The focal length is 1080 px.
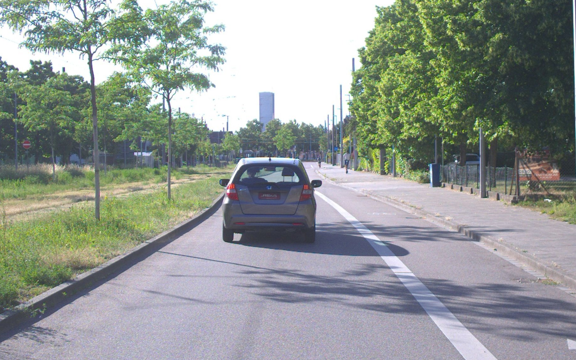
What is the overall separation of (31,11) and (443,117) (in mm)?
19896

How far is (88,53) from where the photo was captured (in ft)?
58.8

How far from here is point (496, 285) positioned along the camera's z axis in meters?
13.8

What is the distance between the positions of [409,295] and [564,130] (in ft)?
56.3

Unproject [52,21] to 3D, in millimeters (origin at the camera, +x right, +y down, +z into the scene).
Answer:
(-4013, -2677, 18432)

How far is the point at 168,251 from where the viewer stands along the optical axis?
1769 cm

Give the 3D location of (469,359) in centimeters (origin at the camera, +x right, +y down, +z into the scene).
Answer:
(144, 142, 863)

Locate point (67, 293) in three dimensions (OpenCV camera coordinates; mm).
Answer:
(-2305, 1177, 11325)

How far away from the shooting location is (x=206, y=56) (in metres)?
29.7

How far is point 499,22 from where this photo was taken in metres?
28.8

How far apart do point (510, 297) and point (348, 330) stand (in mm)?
3285

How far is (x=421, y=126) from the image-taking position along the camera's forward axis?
4549 centimetres

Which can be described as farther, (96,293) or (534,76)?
(534,76)

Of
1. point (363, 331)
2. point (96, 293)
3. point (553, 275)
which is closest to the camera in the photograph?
point (363, 331)

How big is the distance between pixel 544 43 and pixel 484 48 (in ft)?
5.19

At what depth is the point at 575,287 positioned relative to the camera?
1347 centimetres

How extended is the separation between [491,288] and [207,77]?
16.1 meters

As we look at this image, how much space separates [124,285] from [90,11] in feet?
23.3

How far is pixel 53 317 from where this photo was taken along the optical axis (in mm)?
10368

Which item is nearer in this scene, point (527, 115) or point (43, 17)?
point (43, 17)

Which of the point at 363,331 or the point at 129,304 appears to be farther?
the point at 129,304

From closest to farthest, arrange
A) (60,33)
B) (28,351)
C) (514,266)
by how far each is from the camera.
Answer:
(28,351) → (514,266) → (60,33)

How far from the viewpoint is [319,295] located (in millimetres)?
12554
